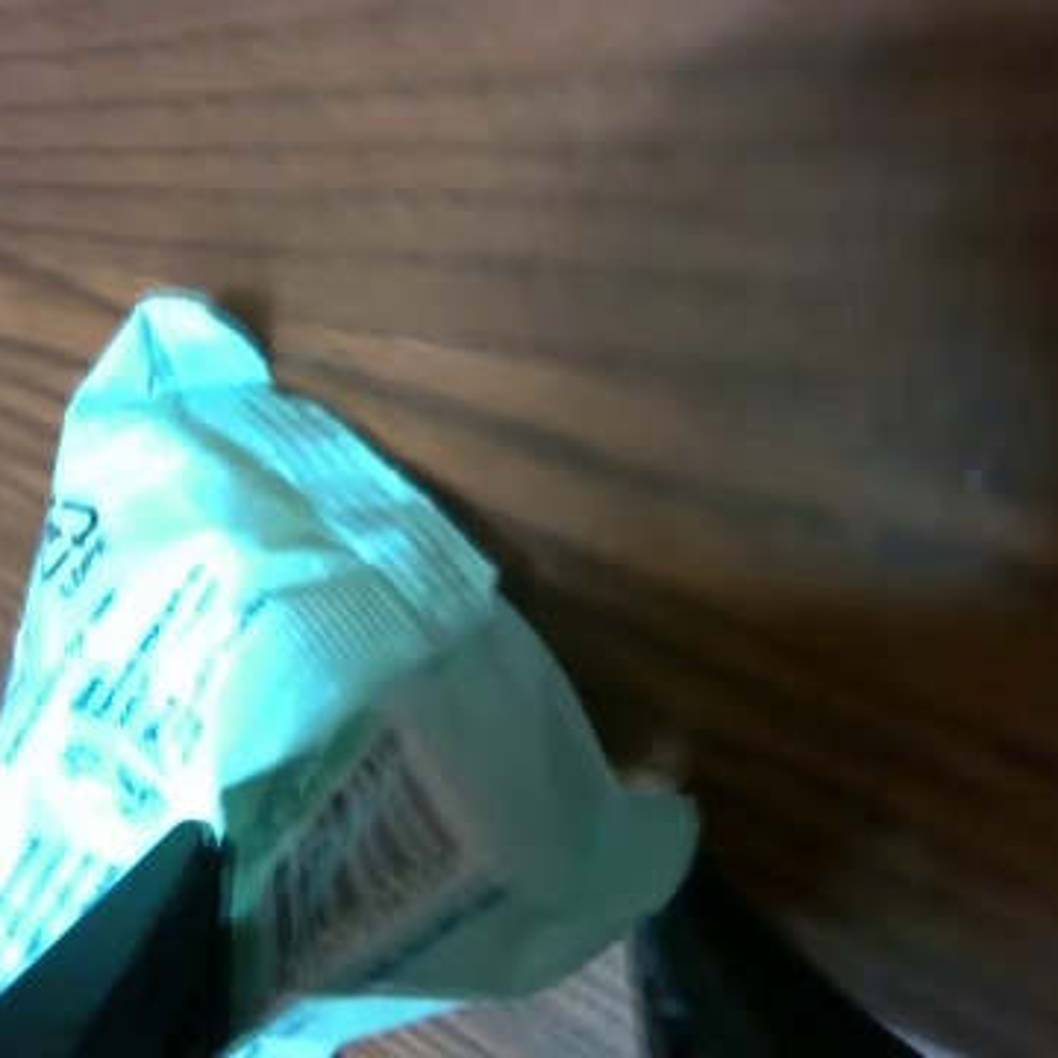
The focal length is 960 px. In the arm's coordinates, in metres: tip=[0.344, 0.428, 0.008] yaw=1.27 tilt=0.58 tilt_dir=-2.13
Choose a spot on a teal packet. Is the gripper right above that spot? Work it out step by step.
Teal packet: at (283, 680)
Where the gripper would land: (453, 875)
Gap right in the picture ≈ -0.010 m
Gap up in the picture ≈ 0.023 m
Picture right, in the arm's axes = (cos(yaw), sin(yaw)) = (cos(1.27), sin(1.27)) = (0.296, 0.955)
Picture up, in the arm's axes = (-sin(yaw), cos(yaw)) = (-0.955, 0.296)
Move = gap right · picture right + gap up · picture up = -0.010 · (0.296, 0.955) + 0.023 · (-0.955, 0.296) = (-0.025, -0.003) m
Target = tip + move = (0.344, 0.428) + (-0.025, -0.003) = (0.319, 0.425) m
Distance to move = √((-0.025)² + (-0.003)²) = 0.025 m
Lined up (within 0.02 m)? 0.025 ≥ 0.02, so no
